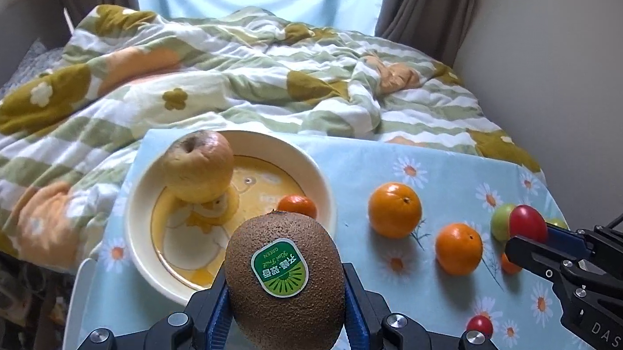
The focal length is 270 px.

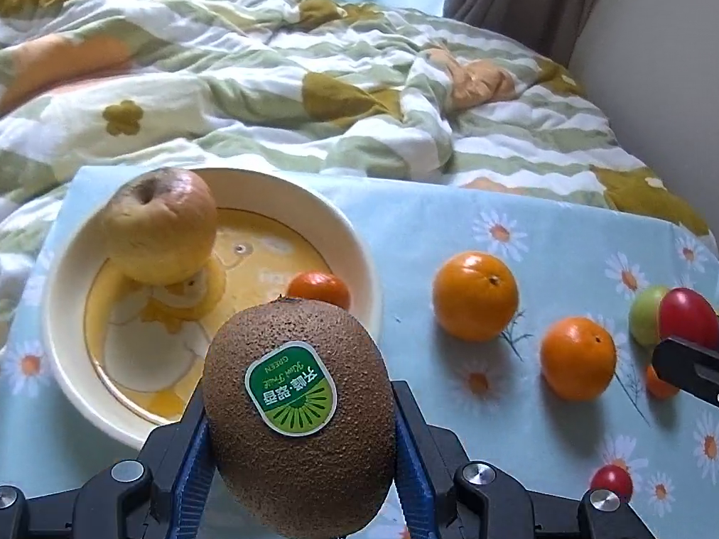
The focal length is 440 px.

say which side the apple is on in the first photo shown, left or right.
Left
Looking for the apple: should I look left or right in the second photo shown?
Left
